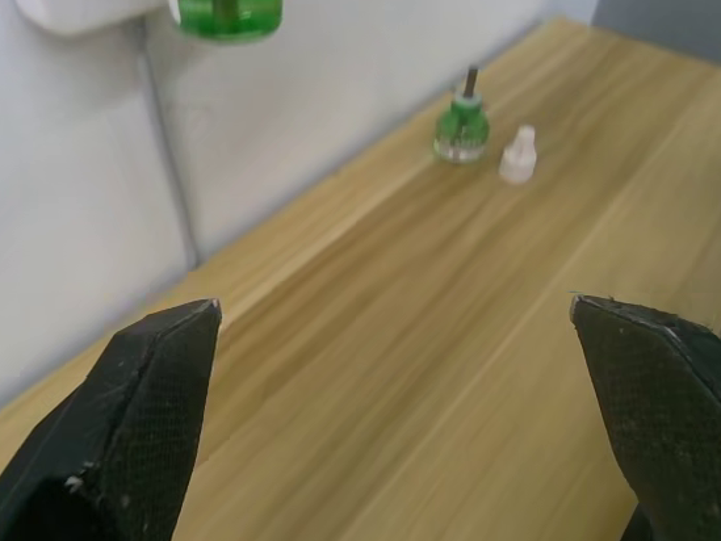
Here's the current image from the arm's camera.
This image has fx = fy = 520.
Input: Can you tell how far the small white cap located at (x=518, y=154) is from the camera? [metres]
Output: Around 0.407 m
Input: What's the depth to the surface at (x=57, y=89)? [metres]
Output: Around 0.227 m
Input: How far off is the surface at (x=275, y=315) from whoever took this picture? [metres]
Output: Around 0.333 m
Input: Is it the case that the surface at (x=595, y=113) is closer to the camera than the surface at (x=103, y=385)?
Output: Nope
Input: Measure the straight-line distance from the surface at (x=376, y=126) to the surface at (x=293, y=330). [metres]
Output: Around 0.219 m
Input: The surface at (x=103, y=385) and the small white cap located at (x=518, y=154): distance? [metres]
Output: Around 0.389 m
